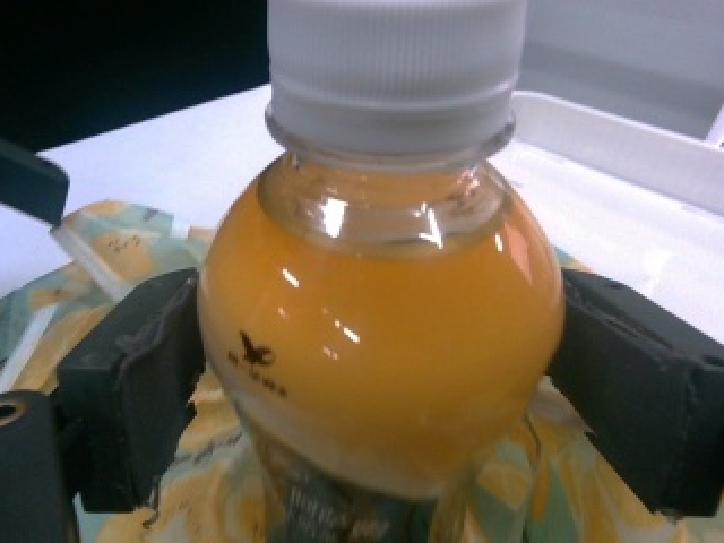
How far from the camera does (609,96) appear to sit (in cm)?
156.3

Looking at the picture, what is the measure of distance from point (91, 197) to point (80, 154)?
0.233 ft

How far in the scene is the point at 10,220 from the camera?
299mm

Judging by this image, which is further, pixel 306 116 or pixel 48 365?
pixel 48 365

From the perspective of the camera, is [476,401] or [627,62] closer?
[476,401]

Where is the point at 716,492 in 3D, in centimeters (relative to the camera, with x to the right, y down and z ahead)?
(4.8, 3.0, 7.0)

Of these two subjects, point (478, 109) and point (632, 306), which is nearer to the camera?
point (478, 109)

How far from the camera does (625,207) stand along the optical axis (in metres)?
0.325

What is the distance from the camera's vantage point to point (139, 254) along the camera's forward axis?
17.4cm

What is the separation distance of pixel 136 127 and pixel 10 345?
28.0 centimetres

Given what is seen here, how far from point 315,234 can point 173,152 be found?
350mm

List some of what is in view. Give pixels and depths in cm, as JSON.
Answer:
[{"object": "orange bottle", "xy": [378, 329], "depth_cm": 6.2}]

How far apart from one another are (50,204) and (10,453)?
0.165 metres

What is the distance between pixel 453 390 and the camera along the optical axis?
63 millimetres

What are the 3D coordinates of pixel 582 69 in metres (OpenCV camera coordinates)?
(0.685, -0.633, 1.571)

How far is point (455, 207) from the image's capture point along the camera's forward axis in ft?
0.220

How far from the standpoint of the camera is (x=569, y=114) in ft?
1.196

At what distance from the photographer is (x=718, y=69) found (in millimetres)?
1365
